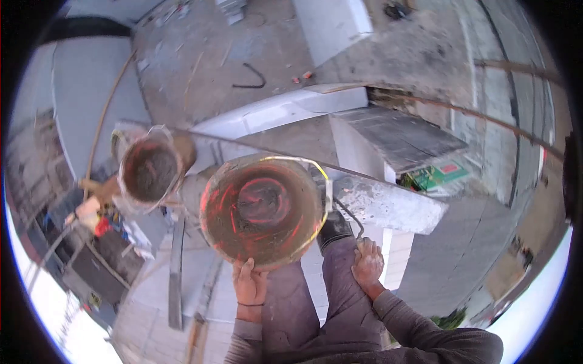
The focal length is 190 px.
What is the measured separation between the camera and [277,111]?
2.723ft

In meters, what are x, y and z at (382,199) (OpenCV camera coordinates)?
(0.525, 0.119, 1.013)

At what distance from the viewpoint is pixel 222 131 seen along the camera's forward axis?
86.0cm

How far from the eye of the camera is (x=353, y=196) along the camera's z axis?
3.313ft

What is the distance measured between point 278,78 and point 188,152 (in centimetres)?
199.9

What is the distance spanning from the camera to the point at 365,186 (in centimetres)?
96.4

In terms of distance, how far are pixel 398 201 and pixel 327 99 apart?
0.746 meters

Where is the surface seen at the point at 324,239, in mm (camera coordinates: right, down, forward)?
(124, 234, 702)

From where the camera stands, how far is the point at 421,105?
57.3 centimetres

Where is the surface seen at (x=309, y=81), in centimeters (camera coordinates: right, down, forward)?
(23.1, -136.3, 234.5)

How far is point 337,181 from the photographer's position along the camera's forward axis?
0.934 m

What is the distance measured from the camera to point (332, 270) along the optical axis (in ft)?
1.877

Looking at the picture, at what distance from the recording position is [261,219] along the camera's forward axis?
2.018 ft

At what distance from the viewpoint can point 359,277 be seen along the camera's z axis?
1.523 ft
